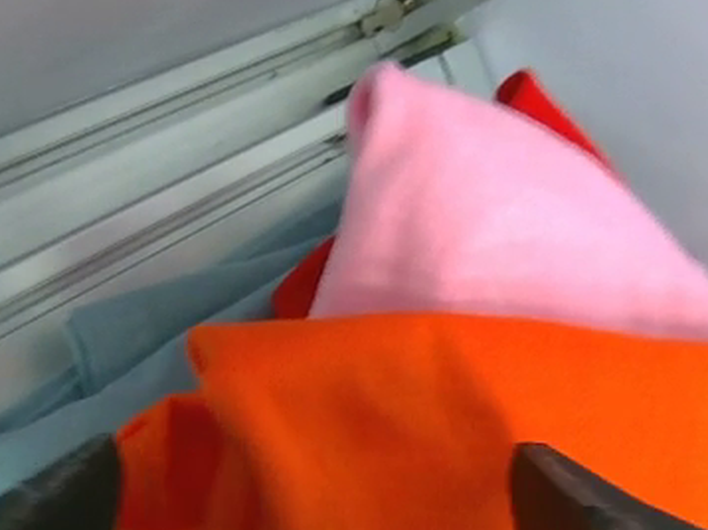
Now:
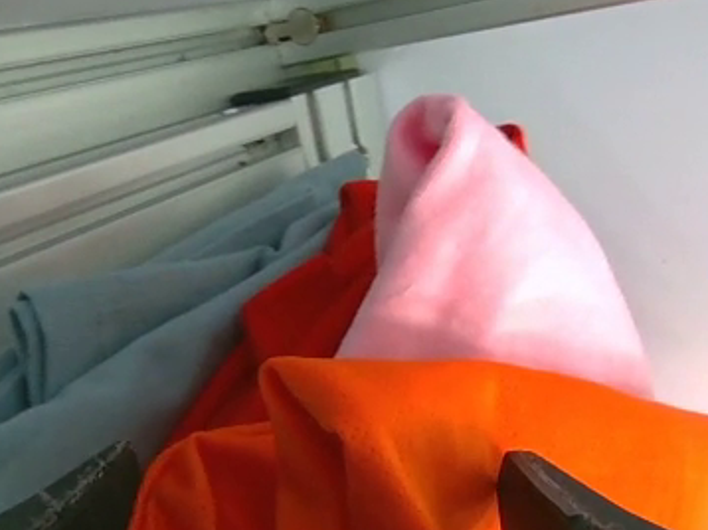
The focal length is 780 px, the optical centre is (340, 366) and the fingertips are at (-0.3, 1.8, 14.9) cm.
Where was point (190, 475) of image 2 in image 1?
[152, 438]
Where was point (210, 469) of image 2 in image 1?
[170, 431]
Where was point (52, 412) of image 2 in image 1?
[85, 406]
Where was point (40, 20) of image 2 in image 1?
[123, 81]
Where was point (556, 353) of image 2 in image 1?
[541, 294]
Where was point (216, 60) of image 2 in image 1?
[311, 66]
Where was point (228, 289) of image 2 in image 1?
[271, 281]
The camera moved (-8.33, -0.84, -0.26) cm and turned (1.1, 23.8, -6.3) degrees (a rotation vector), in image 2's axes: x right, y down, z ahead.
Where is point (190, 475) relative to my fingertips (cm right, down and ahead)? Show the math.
Match in image 1: (152, 438)
Lens distortion: small
Corrected for the turn = (152, 438) rotated by (-1.1, -23.8, 6.3) degrees = (-266, 425)
Disparity in x = -266 − 190 = -456 px
Pixels from centre = -266 − 340 = -606 px
Depth = (focal length × move right − pixels from centre × move ahead) ÷ disparity = (780 × (-8.33) − (-606) × (-0.26)) ÷ (-456) = (-6497.4 − 157.56) ÷ (-456) = -6654.96 ÷ (-456) = 14.6 cm
Right of the camera = (x − centre x) × depth ÷ focal length = (190 − 340) × 14.6 ÷ 780 = -2.8 cm
Down from the camera = (y − centre y) × depth ÷ focal length = (475 − 366) × 14.6 ÷ 780 = 2.0 cm
From the fingertips = (right, down, depth) − fingertips = (-2.8, 2.0, 14.6) − (-0.3, 1.8, 14.9) = (-2.5, 0.2, -0.3) cm
Between the fingers? maybe
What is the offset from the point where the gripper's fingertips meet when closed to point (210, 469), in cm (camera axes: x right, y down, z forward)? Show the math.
Match in image 1: (170, 431)
Lens distortion: small
Corrected for the turn = (170, 431) rotated by (-1.1, -23.8, 6.3) degrees = (-238, 418)
Disparity in x = -238 − 210 = -448 px
Pixels from centre = -238 − 340 = -578 px
Depth = (focal length × move right − pixels from centre × move ahead) ÷ disparity = (780 × (-8.33) − (-578) × (-0.26)) ÷ (-448) = (-6497.4 − 150.28) ÷ (-448) = -6647.68 ÷ (-448) = 14.8 cm
Right of the camera = (x − centre x) × depth ÷ focal length = (210 − 340) × 14.8 ÷ 780 = -2.5 cm
Down from the camera = (y − centre y) × depth ÷ focal length = (469 − 366) × 14.8 ÷ 780 = 2.0 cm
From the fingertips = (right, down, depth) − fingertips = (-2.5, 2.0, 14.8) − (-0.3, 1.8, 14.9) = (-2.2, 0.2, -0.1) cm
Between the fingers? maybe
